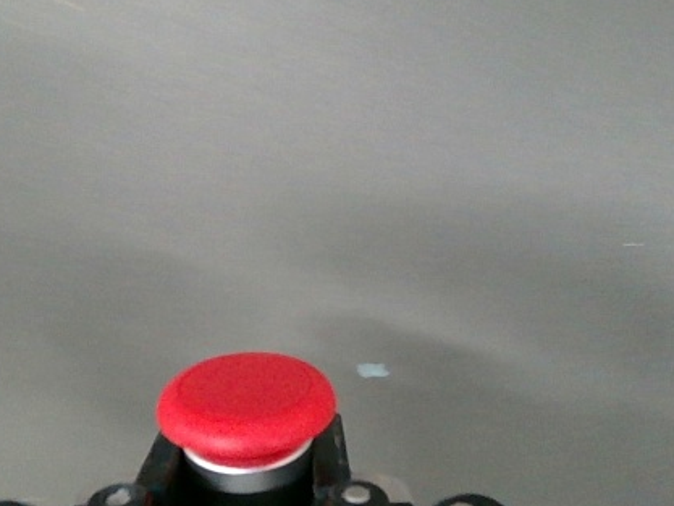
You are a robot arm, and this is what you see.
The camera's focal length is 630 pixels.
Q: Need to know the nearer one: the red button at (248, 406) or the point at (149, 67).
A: The red button at (248, 406).
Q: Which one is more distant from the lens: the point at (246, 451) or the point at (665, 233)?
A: The point at (665, 233).
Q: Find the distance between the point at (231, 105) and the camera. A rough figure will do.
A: 232 mm.
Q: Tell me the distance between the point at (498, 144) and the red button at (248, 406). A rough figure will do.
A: 142 mm.
